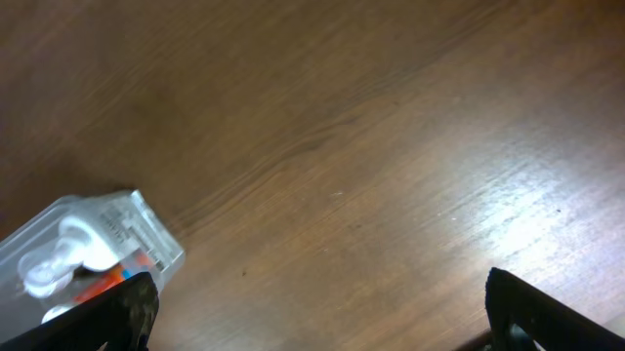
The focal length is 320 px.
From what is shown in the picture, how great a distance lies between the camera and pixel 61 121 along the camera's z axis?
14.54 inches

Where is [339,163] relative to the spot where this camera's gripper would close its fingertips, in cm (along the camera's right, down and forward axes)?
(3.4, -4.8, 26.9)

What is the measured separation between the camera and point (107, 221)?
30.2cm

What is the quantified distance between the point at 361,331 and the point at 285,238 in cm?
15.7

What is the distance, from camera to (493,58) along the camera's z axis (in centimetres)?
33.8

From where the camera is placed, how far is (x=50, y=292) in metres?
0.272

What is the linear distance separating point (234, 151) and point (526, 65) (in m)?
0.334

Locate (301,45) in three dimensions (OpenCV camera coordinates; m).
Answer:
(-0.009, -0.140, 0.343)

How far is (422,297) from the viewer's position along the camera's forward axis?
1.279ft

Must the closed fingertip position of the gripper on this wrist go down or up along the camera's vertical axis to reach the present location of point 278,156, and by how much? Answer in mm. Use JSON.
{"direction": "up", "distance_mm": 56}

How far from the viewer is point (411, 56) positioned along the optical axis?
341 millimetres

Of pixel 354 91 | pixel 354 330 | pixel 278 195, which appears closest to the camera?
pixel 354 91

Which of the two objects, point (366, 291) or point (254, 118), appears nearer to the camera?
point (254, 118)

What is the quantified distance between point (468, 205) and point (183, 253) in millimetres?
343

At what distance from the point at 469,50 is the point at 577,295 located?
0.324 m

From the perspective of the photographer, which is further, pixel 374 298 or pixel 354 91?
pixel 374 298

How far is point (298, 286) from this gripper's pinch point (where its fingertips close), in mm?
317

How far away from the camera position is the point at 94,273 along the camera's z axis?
0.302 m

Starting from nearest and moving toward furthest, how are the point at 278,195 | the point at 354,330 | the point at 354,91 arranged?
1. the point at 354,91
2. the point at 278,195
3. the point at 354,330

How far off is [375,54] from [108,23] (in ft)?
0.972

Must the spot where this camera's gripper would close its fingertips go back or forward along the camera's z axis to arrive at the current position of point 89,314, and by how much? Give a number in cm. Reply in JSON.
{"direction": "back", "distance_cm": 2.7}

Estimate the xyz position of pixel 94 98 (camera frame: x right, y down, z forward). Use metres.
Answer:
(-0.249, -0.087, 0.363)

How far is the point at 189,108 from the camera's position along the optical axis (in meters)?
0.360

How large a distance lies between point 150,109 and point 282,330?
315mm

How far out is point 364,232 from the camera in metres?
0.378

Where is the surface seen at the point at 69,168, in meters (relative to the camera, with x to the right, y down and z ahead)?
(-0.289, -0.008, 0.379)
